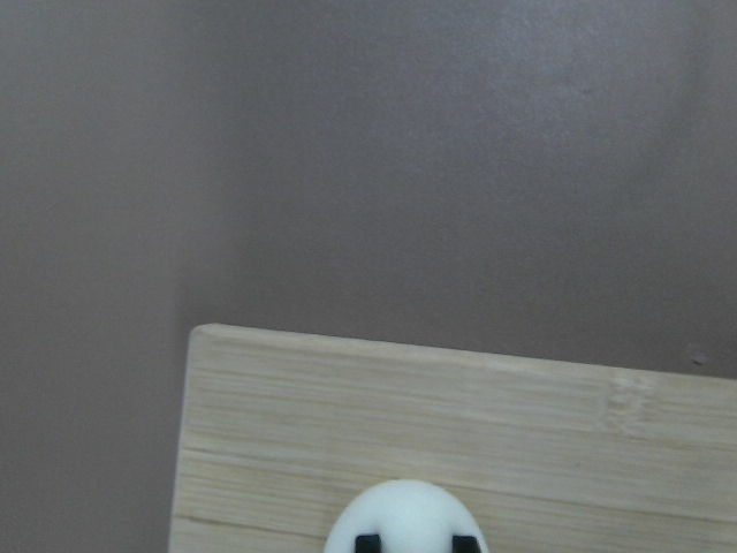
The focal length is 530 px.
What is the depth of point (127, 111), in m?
0.205
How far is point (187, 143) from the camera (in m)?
0.202
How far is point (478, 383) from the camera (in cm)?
17.2
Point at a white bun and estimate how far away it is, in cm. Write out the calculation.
Position in the image: (408, 507)
Opposite edges: (339, 516), (472, 516)
Size in the image = 472 − 339 = 133 px
Physical size ≈ 4.1 cm
Depth = focal length × physical size ÷ size in the image = 530 × 4.1 ÷ 133 = 16.3 cm
